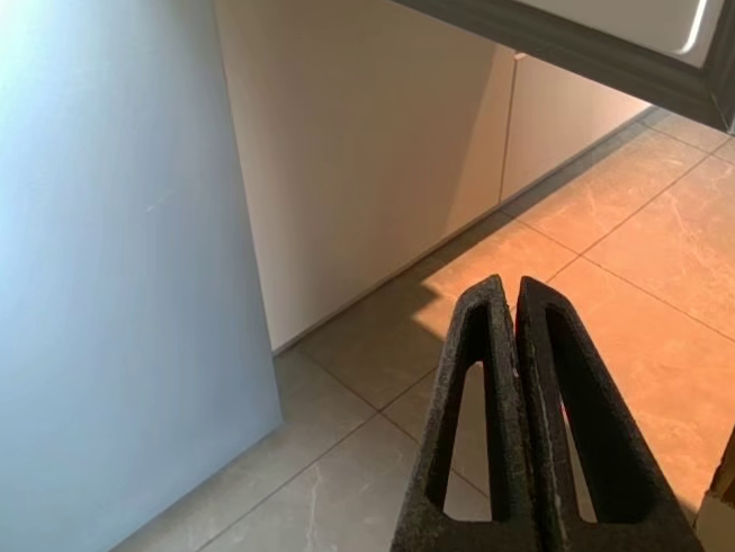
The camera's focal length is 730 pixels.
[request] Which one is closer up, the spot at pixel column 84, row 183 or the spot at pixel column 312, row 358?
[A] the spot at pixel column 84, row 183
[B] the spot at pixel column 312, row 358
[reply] [A]
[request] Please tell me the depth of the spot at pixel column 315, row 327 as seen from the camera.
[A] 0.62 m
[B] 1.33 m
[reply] [B]
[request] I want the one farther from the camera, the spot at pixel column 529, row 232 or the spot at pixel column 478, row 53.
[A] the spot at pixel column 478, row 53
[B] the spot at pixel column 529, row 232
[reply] [B]
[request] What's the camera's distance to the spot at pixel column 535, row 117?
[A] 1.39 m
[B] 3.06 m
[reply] [A]
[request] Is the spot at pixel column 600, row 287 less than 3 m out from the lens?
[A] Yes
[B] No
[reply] [A]
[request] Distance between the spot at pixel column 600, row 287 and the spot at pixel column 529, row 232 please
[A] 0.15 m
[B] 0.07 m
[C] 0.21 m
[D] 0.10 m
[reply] [C]
